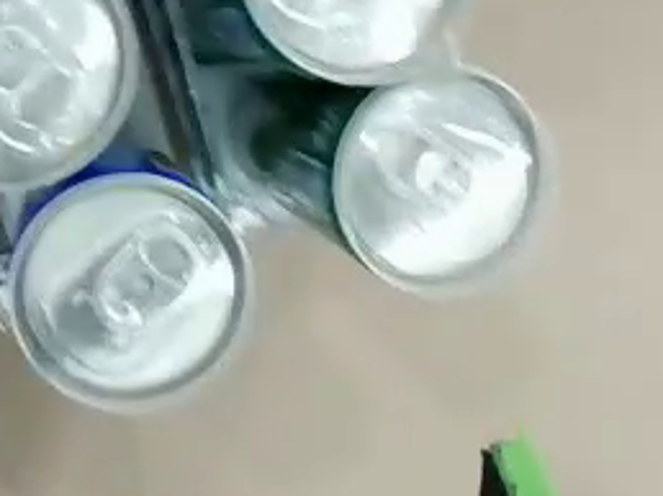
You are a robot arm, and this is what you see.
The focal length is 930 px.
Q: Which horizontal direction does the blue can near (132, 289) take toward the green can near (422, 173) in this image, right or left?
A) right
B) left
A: A
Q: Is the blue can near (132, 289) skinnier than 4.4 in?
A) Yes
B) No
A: A
